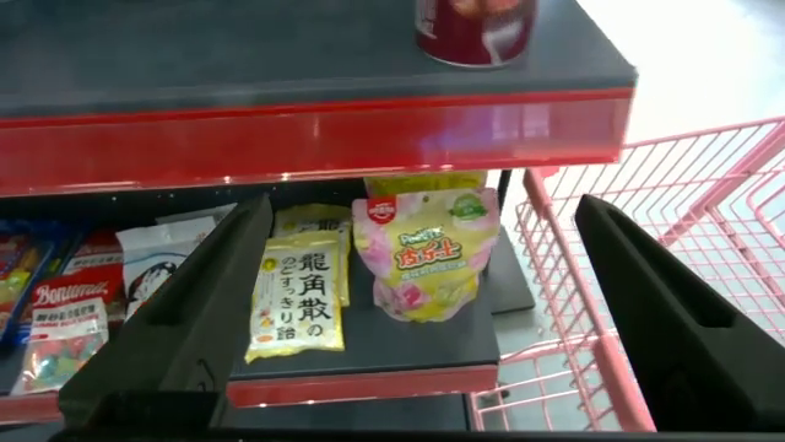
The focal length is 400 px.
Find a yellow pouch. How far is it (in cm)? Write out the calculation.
Pixel: (428, 251)
Edge pixels: (361, 257), (490, 252)
Size in pixels = √((490 - 361)² + (257 - 252)²) = 129 px
Actual size ≈ 15.6 cm
Distance from the camera = focal length · actual size / size in pixels = 400 · 15.6 / 129 = 48.4 cm
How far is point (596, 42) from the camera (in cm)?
22.2
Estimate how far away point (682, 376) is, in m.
0.079
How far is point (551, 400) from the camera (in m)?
0.948
